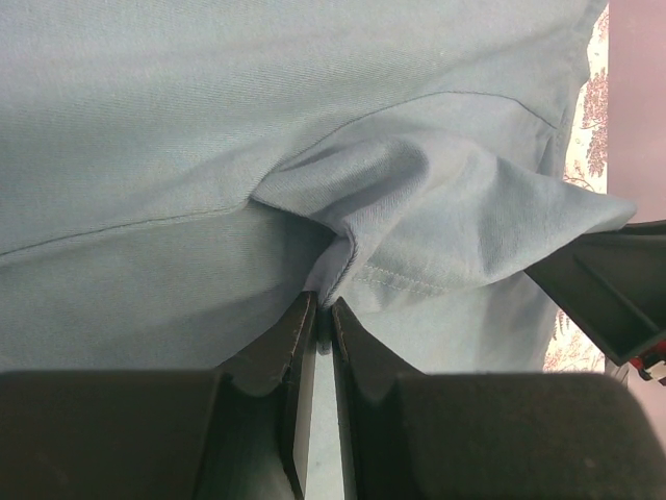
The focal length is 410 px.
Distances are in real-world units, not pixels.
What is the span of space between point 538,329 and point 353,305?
0.202 m

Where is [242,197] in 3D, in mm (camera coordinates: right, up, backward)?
(-26, 18, -132)

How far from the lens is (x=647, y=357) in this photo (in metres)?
0.193

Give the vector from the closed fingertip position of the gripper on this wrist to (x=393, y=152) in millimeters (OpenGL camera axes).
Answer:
(28, 57, -8)

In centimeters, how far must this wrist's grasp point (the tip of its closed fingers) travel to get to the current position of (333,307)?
1.8

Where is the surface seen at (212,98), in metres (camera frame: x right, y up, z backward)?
(-0.033, 0.046, -0.120)

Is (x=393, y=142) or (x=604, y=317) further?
(x=604, y=317)

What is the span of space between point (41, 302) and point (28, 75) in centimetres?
5.5

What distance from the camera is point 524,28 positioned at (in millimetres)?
211

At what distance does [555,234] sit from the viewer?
0.624 ft

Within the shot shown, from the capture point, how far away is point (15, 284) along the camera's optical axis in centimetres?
10.0

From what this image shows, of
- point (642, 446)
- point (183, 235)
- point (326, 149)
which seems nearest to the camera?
point (642, 446)

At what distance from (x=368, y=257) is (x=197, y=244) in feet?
0.200

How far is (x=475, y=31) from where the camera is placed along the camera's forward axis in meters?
0.185

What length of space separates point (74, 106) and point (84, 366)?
0.228ft

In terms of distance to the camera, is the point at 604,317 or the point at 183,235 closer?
the point at 183,235

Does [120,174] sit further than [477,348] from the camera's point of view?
No

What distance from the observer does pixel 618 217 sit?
8.08 inches

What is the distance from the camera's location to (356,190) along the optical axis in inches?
6.00

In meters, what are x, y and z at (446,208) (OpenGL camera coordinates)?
(0.056, 0.020, -0.186)

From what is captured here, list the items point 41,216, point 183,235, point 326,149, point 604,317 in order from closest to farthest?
point 41,216 → point 183,235 → point 326,149 → point 604,317

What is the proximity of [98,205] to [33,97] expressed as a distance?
0.094ft

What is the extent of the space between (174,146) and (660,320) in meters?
0.222

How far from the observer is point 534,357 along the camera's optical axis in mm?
312

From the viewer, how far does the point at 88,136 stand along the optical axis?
0.103 meters

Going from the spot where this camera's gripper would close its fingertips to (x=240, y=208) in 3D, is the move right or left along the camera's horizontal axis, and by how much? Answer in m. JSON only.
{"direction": "left", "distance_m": 0.026}

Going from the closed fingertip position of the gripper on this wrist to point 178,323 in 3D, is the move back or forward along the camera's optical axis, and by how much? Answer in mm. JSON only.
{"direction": "back", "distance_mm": 21}
